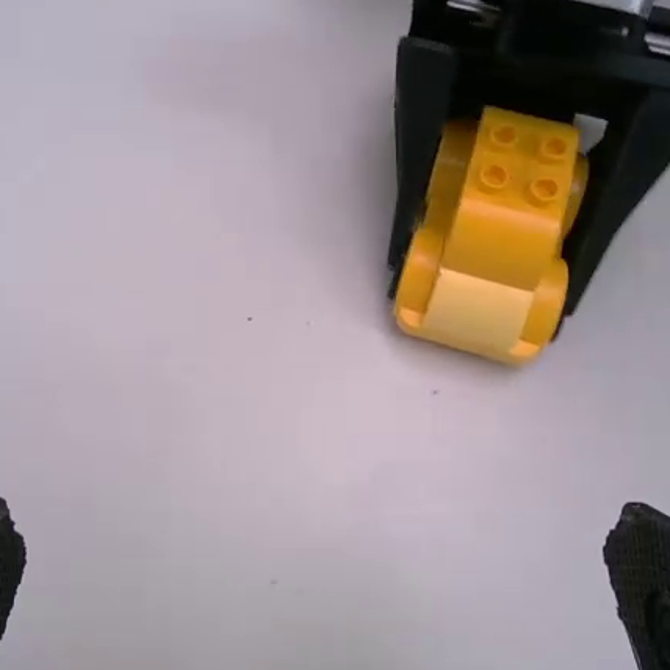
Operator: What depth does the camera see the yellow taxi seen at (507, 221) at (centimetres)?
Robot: 19.2 cm
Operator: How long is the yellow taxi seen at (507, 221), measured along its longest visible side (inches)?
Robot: 3.3 in
